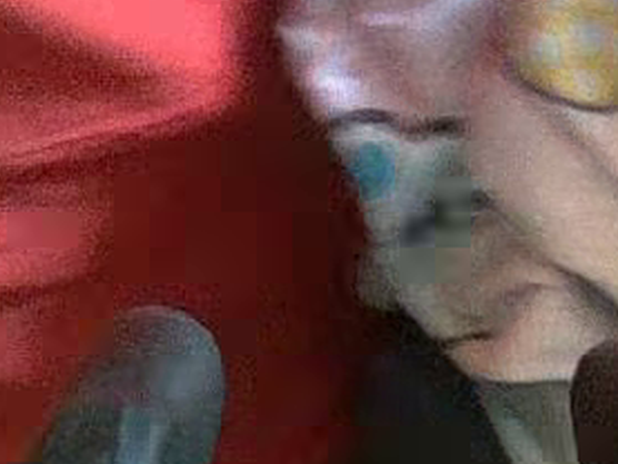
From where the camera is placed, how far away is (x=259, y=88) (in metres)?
0.493

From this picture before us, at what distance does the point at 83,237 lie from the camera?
47.2 cm

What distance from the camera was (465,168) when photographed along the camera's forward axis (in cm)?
44.9

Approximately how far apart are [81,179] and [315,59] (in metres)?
0.129

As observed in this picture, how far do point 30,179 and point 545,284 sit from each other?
237 mm

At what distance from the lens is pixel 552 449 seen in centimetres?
52.7

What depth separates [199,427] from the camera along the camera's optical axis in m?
0.086

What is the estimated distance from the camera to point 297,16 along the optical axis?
46.4 cm

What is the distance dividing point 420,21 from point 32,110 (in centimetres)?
19.1

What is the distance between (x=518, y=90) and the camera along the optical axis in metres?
0.409

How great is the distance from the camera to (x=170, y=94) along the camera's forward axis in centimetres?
42.6

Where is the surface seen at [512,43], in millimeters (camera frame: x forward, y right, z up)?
(414, 91, 84)

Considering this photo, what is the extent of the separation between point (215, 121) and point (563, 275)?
0.193 metres

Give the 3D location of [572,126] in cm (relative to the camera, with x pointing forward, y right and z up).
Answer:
(40.1, 11.6, 4.6)

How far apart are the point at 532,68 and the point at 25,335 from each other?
0.956 ft

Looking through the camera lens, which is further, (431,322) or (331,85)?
(431,322)

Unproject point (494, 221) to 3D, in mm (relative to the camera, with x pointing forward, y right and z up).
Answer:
(437, 89, 4)

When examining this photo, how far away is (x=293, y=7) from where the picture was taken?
1.536 feet

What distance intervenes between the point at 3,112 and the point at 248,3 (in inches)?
5.70
